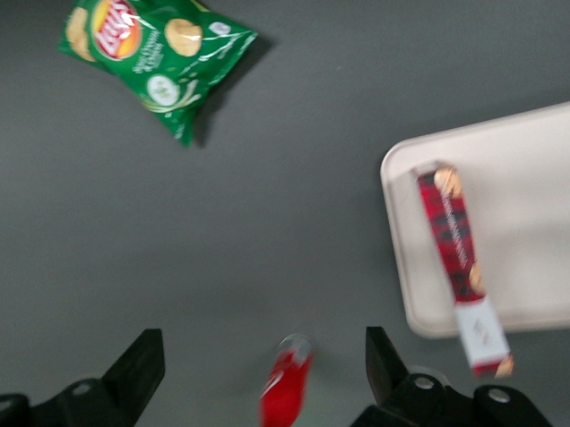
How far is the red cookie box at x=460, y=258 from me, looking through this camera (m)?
0.360
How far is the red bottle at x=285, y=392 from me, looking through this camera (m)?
0.417
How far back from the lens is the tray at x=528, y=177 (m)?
0.390
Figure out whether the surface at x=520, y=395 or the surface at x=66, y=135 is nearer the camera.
surface at x=520, y=395
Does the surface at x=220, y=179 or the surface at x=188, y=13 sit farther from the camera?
surface at x=220, y=179
